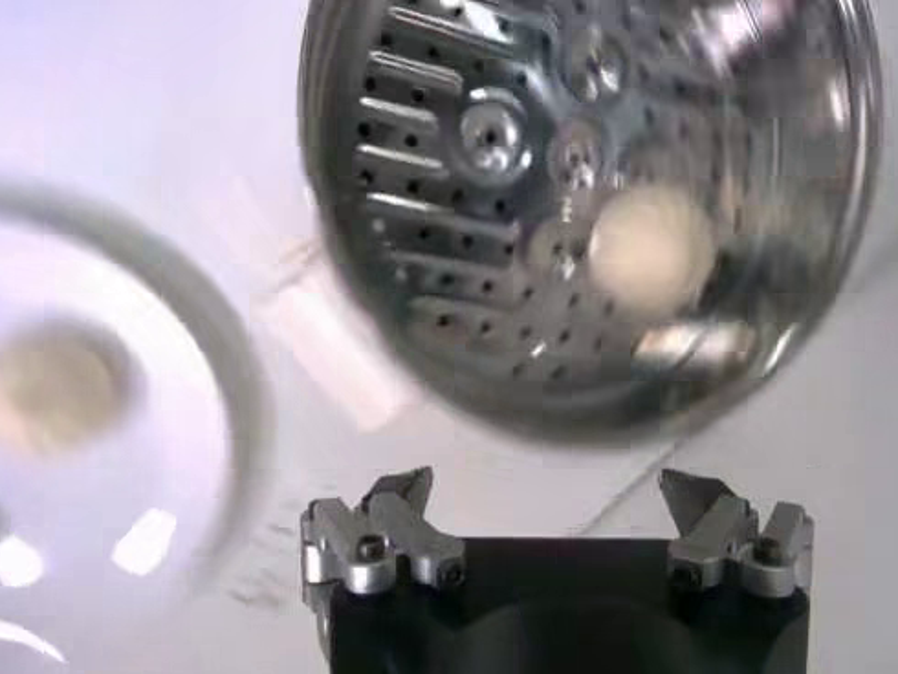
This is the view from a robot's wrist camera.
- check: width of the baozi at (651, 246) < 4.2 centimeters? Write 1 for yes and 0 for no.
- 0
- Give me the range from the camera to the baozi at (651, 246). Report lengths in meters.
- approx. 0.323 meters
